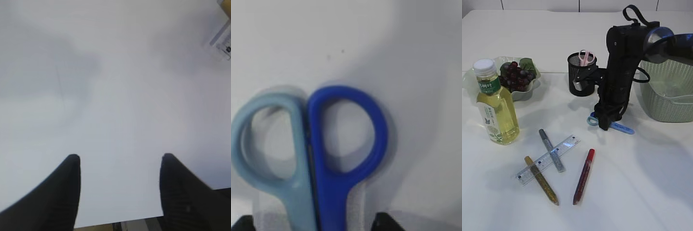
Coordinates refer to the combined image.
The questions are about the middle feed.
Estimate how far the scissors at x=324, y=208 sits to the left or right of the gripper tips. (Unit: centimeters)
right 0.4
What's the distance from my viewpoint to the scissors at x=324, y=208? (Unit: centimeters)
11.8
